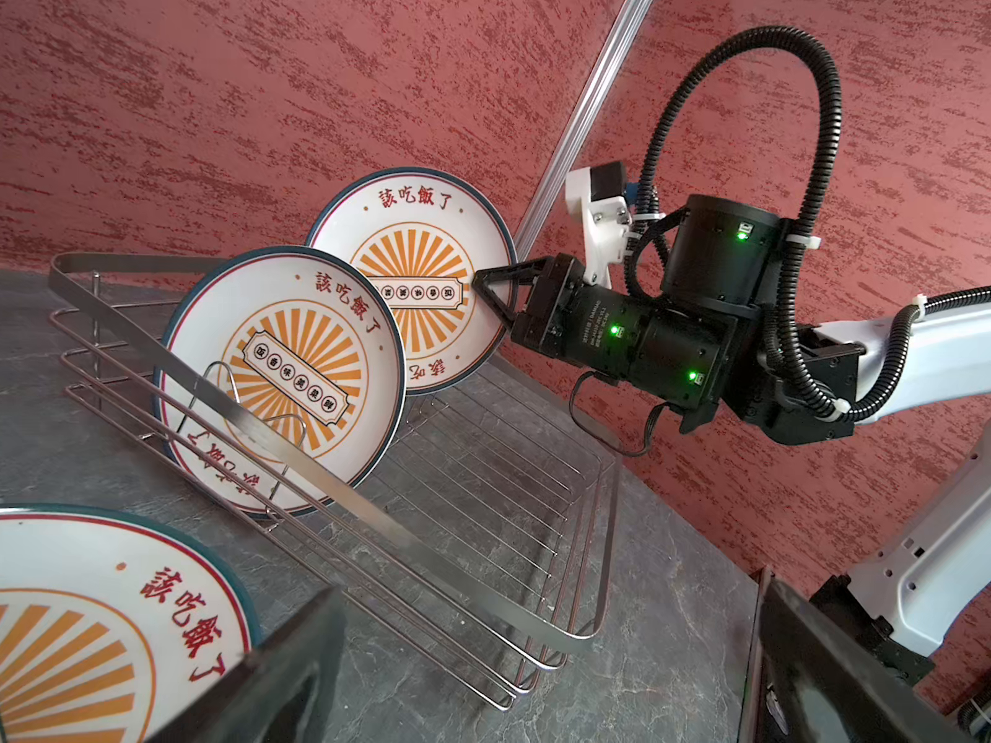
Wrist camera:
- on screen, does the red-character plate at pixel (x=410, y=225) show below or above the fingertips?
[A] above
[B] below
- [A] above
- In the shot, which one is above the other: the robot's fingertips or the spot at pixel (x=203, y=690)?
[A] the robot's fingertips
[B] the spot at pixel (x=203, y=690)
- [A] the robot's fingertips
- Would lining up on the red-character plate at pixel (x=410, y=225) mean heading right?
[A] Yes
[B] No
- [B] No
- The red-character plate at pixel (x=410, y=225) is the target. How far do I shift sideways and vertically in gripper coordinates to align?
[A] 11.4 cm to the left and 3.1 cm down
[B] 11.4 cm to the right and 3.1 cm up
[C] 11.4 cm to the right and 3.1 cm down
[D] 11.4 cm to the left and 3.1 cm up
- [D] 11.4 cm to the left and 3.1 cm up
